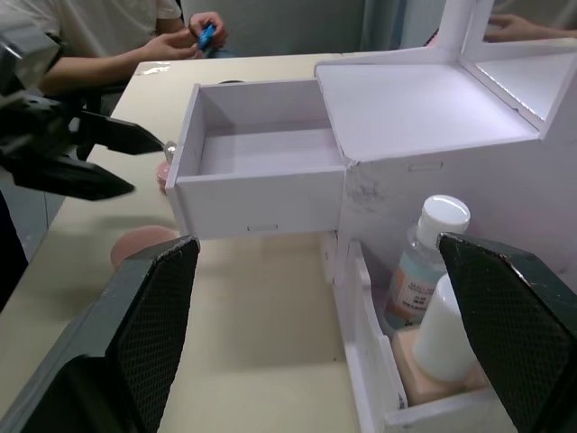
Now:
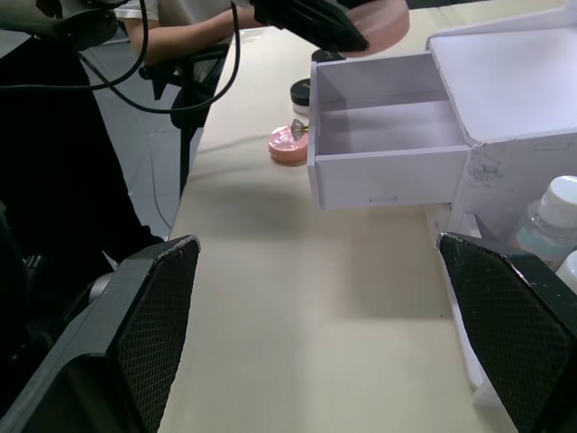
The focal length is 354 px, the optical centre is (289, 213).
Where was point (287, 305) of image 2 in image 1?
hidden
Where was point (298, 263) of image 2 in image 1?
hidden
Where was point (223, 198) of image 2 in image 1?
[96, 235]
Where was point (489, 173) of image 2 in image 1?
[369, 196]
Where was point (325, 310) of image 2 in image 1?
[203, 363]
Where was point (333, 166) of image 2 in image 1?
[197, 189]
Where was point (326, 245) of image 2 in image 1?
[211, 285]
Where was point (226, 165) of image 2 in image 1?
hidden
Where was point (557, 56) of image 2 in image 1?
[430, 86]
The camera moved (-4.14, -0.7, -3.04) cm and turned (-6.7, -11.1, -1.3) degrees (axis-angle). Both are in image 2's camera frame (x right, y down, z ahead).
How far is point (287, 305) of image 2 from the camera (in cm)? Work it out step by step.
In image 1: hidden, so can't triangulate
Estimated depth ≈ 28.8 cm
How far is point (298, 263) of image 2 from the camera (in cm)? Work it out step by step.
In image 1: hidden, so can't triangulate
Estimated depth ≈ 31.4 cm
